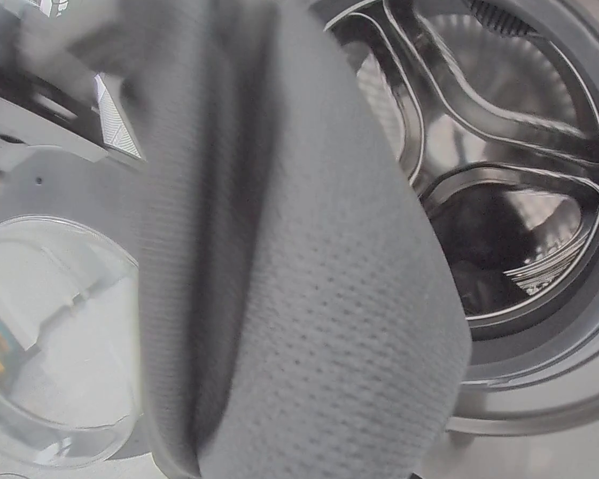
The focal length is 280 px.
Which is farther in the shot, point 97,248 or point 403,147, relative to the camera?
point 403,147

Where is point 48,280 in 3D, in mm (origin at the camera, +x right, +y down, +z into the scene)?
(-273, 30, 233)

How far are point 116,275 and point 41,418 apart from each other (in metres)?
0.26

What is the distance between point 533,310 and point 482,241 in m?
0.26

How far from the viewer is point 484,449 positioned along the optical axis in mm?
225

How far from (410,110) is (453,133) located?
70 millimetres

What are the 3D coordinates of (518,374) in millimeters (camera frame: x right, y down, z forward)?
(175, 95, 169)

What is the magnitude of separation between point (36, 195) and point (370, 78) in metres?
0.47

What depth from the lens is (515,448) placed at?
0.646ft

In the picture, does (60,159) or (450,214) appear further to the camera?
(450,214)

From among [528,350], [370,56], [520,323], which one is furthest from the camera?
[370,56]

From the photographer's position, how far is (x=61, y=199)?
227 mm

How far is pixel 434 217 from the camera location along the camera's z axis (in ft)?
1.51

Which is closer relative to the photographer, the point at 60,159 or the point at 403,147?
the point at 60,159

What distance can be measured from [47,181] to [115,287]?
0.13 m

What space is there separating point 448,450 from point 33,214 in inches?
21.78

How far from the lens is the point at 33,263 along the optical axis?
0.22 meters

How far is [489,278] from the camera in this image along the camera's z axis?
34.4 centimetres

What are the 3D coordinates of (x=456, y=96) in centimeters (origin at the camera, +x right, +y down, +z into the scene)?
(21.0, -20.1, 34.4)

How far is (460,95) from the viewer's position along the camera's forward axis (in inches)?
13.42

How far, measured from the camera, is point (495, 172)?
35.9 centimetres

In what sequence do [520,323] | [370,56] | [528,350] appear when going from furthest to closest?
[370,56] → [520,323] → [528,350]

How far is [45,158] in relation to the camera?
0.22 m
